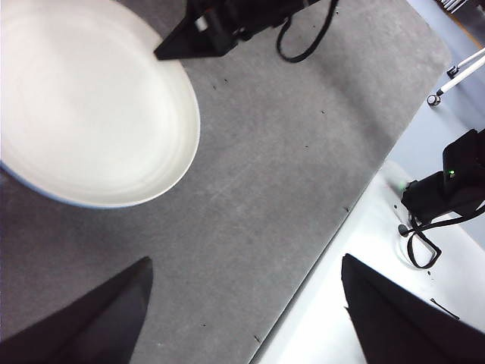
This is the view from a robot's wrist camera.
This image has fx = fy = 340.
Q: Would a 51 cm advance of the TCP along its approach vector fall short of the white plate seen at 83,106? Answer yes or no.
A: no
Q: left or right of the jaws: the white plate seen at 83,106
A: left
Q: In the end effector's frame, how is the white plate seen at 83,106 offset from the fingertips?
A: left by 14.6 cm, up by 2.7 cm, forward by 20.5 cm
